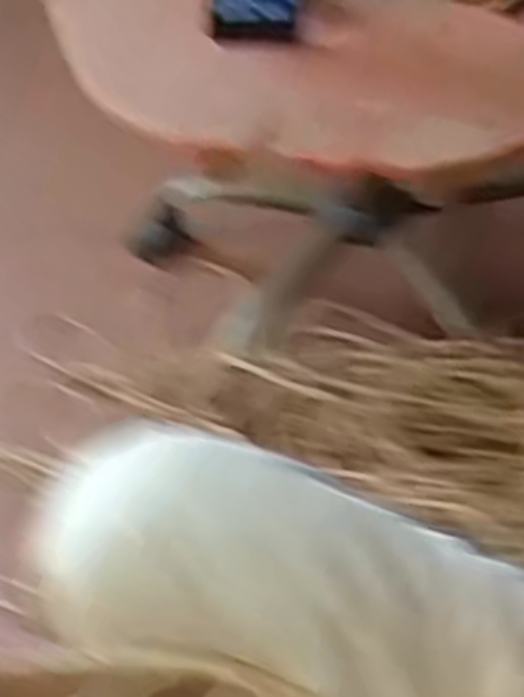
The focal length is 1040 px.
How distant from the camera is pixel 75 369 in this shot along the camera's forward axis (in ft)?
3.585

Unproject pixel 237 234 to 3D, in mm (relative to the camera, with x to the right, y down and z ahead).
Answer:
(-30, -127, 1206)

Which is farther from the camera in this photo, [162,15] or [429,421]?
[429,421]

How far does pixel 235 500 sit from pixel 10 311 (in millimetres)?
747

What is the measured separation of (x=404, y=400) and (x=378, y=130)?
33.2cm

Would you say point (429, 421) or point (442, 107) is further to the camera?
point (429, 421)

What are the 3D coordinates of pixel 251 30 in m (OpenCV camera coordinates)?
(-0.010, -0.234, 0.819)

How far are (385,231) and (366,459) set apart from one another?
25.3 cm

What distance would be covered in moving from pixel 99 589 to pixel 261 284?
0.739m

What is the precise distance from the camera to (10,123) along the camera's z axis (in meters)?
1.326

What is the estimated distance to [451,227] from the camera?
1166 mm

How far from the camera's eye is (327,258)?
3.672ft

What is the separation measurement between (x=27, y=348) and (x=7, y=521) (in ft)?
0.670

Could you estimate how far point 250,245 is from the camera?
119.0 cm

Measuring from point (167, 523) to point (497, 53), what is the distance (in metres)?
0.517

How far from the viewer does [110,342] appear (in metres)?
1.152

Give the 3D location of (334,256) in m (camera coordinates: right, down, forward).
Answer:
(0.073, -0.093, 1.116)

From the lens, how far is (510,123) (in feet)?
2.598

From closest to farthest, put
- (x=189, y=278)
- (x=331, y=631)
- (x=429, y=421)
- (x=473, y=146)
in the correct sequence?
(x=331, y=631) < (x=473, y=146) < (x=429, y=421) < (x=189, y=278)

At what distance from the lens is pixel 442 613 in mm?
455

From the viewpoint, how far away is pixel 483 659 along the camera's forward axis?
44.3cm

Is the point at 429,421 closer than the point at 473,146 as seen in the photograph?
No

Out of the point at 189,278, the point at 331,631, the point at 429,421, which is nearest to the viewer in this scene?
the point at 331,631
